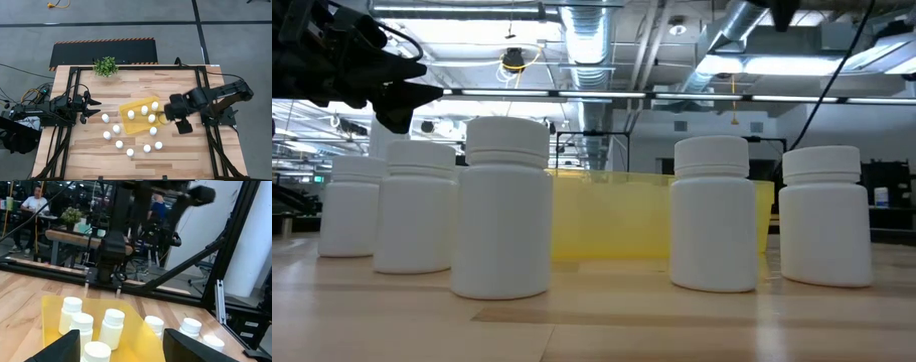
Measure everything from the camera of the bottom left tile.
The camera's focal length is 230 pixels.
The axial distance from the jaws to the basket at 53,323 is 0.318 m.
Measured against the claw, the basket at 53,323 lies left.
